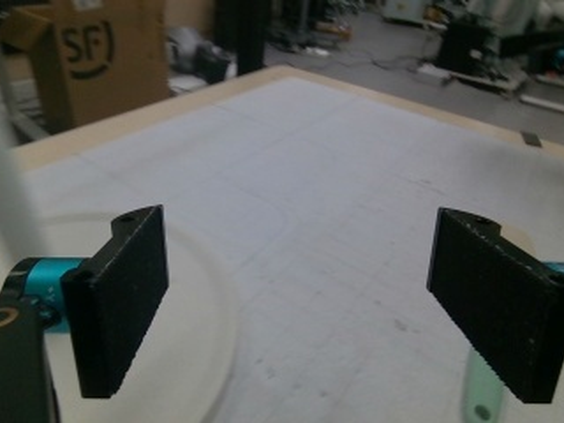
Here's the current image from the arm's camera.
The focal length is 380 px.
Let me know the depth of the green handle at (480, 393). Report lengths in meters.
It's about 0.220 meters away.
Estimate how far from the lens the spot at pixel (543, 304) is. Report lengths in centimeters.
Roughly 6.6 centimeters.
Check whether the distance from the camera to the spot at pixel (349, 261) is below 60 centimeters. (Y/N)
Y.
